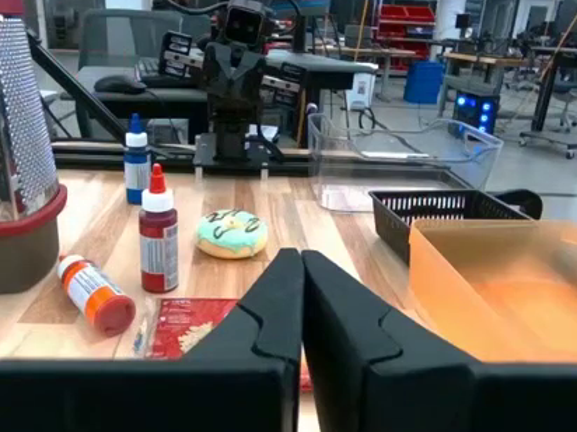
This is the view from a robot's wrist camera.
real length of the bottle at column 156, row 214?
About 0.120 meters, I think.

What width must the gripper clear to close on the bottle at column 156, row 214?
Around 0.032 meters, I'd say.

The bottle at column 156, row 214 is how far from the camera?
Looks like 0.397 meters.

